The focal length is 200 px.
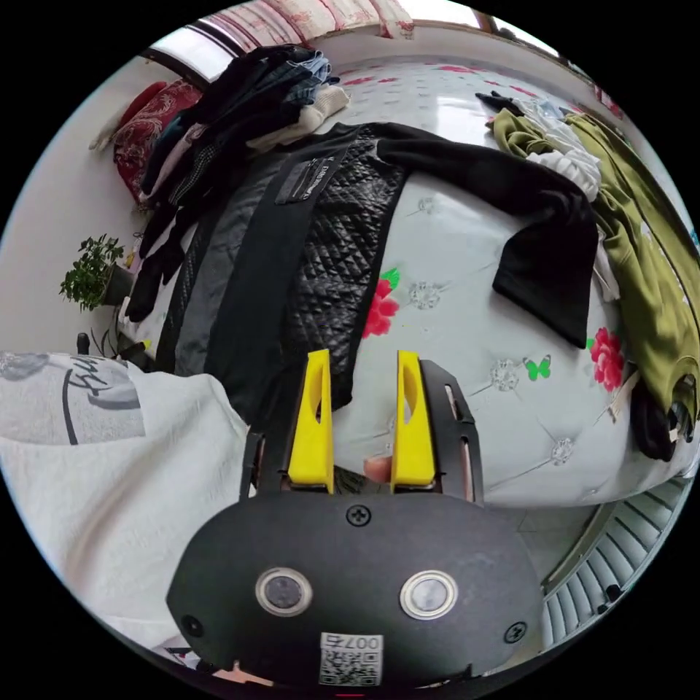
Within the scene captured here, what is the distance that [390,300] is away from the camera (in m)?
0.273

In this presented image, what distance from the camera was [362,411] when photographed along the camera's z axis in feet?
0.864

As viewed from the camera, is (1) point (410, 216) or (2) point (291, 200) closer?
(1) point (410, 216)

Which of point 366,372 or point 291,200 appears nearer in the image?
point 366,372

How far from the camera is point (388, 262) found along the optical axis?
280 millimetres

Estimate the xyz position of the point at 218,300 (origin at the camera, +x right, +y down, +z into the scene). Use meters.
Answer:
(-0.293, -0.122, 0.386)

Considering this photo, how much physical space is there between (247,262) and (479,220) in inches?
17.08

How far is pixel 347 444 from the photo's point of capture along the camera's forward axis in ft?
0.860

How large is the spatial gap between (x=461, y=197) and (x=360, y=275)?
0.751 ft

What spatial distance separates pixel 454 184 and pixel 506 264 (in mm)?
182

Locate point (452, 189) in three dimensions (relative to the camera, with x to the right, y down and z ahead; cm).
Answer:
(17.4, -28.4, 25.5)

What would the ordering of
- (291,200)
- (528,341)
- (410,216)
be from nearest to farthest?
(528,341), (410,216), (291,200)

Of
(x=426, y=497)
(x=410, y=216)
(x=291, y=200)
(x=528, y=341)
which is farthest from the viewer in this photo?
(x=291, y=200)

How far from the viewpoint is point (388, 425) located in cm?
25.0

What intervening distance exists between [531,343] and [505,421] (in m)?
0.107

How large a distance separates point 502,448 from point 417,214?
0.363 m

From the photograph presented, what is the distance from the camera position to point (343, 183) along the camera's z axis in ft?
0.985

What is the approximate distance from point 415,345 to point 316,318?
0.463ft

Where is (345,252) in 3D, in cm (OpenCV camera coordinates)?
(-0.9, -15.4, 28.4)

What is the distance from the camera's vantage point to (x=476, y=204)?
0.242 m

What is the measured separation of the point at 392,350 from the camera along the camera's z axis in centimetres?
26.3

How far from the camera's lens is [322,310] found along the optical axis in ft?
0.934

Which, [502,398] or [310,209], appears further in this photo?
[310,209]
